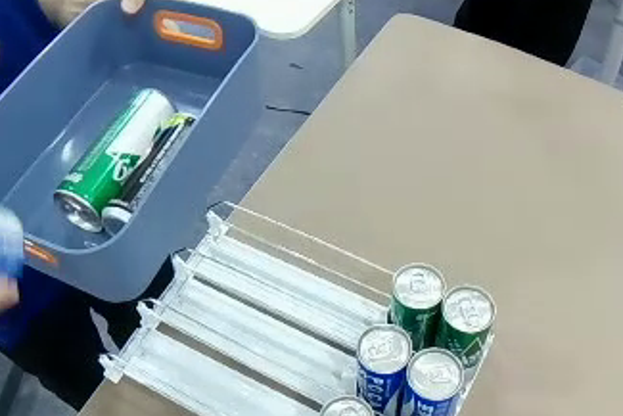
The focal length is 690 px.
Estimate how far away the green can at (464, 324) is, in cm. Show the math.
Physical size ≈ 4.7 cm
Endpoints: (441, 319), (489, 331)
Size in pixels = sqrt((489 - 441)^2 + (331 - 319)^2) = 49 px
Distance from the camera = focal length * physical size / size in pixels = 690 * 4.7 / 49 = 66.2 cm
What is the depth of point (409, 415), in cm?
66.4
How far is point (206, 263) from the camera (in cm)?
84.8
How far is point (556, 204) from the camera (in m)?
0.864
